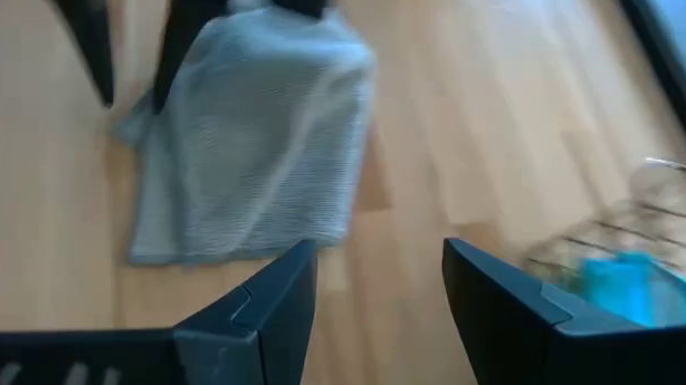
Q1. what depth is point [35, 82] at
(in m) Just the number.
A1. 0.244

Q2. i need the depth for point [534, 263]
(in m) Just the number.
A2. 0.278

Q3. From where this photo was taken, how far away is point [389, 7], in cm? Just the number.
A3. 33.5

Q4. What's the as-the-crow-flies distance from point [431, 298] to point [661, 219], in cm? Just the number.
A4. 24.0

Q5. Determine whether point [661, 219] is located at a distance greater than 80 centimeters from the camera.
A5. no

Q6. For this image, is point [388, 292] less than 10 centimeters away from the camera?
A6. no

